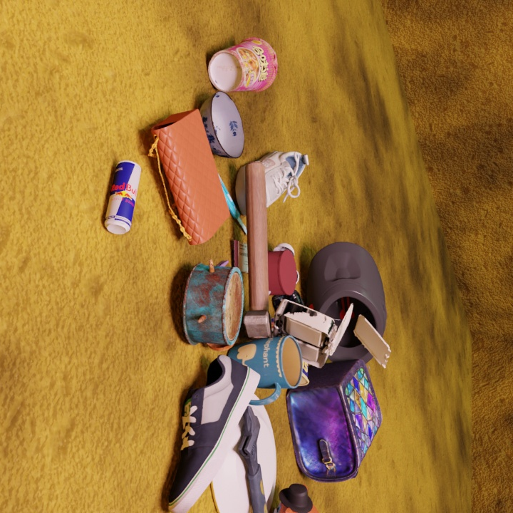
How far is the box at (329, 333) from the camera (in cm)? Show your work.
Edge pixels: (273, 332), (385, 340)
Real size across the line of sight ≈ 18.5 cm
Size in pixels = sqrt((385 - 273)^2 + (340 - 332)^2) = 112 px
Focal length ≈ 650 px
Distance from the camera = focal length * real size / size in pixels = 650 * 18.5 / 112 = 107.4 cm
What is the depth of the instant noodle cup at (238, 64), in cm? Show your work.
Edge pixels: (207, 65), (277, 65)
Real size across the line of sight ≈ 12.5 cm
Size in pixels = 277 - 207 = 70 px
Distance from the camera = focal length * real size / size in pixels = 650 * 12.5 / 70 = 116.1 cm
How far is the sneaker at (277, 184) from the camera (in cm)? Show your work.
Edge pixels: (234, 189), (308, 163)
Real size across the line of sight ≈ 14.8 cm
Size in pixels = sqrt((308 - 234)^2 + (189 - 163)^2) = 78 px
Distance from the camera = focal length * real size / size in pixels = 650 * 14.8 / 78 = 123.3 cm
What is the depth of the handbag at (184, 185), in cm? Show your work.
Edge pixels: (168, 116), (206, 241)
Real size across the line of sight ≈ 19.1 cm
Size in pixels = sqrt((206 - 168)^2 + (241 - 116)^2) = 131 px
Distance from the camera = focal length * real size / size in pixels = 650 * 19.1 / 131 = 94.8 cm
